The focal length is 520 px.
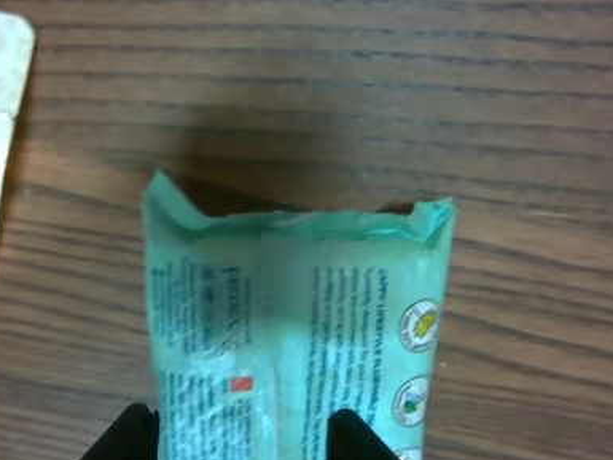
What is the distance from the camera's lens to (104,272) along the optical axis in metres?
0.148

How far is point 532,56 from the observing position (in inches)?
5.70

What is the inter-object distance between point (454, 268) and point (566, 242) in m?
0.032

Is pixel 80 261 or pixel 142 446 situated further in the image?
pixel 80 261

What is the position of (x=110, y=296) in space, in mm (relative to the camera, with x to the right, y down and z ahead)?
(-59, 20, 149)

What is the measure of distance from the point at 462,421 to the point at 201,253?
98 millimetres

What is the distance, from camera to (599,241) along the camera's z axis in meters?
0.152

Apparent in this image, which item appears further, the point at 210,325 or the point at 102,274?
the point at 102,274

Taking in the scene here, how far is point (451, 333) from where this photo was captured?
0.507 feet

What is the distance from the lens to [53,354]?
15.1cm

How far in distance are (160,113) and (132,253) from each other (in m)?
0.041

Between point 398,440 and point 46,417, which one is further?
point 46,417

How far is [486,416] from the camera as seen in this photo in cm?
15.9

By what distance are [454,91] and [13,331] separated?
14.7cm

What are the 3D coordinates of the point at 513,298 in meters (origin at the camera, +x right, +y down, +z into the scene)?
(0.059, 0.020, 0.154)

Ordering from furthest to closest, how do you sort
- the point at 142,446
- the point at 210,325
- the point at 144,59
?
the point at 144,59 → the point at 210,325 → the point at 142,446

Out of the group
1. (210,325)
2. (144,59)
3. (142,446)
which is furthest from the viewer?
(144,59)

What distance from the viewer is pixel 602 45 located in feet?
0.476

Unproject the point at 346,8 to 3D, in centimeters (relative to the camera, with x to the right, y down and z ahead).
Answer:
(1.0, -5.9, 14.1)

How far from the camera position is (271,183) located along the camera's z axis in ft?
0.481

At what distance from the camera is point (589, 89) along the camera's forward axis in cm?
14.7

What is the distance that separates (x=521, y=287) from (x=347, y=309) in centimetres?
6.2
